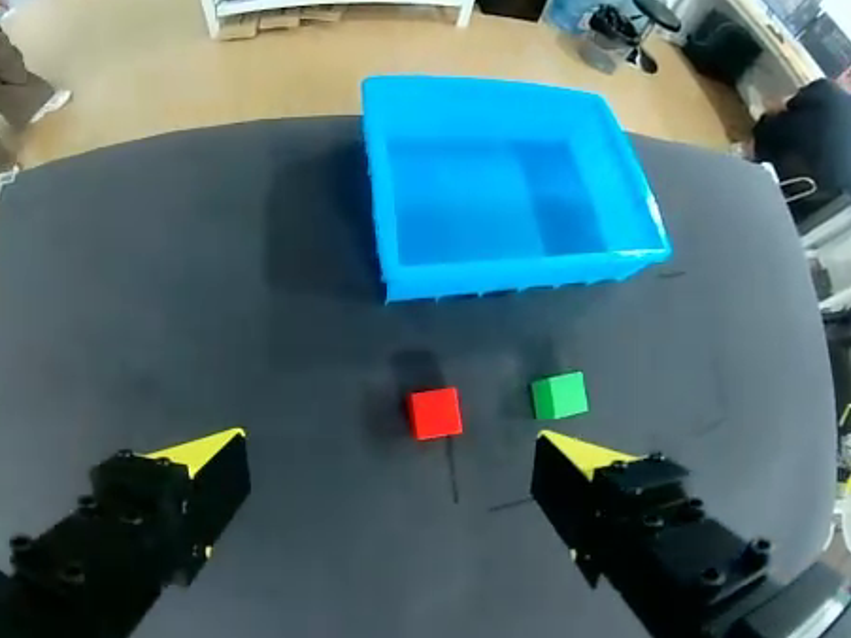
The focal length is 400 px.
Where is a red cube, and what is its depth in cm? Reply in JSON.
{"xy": [433, 414], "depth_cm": 24.2}
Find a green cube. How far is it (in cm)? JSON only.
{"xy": [559, 393], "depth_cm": 25.4}
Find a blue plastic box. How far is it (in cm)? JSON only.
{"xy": [508, 195], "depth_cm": 33.2}
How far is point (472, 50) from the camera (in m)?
1.441
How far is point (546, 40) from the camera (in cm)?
154.1
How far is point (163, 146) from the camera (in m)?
0.320
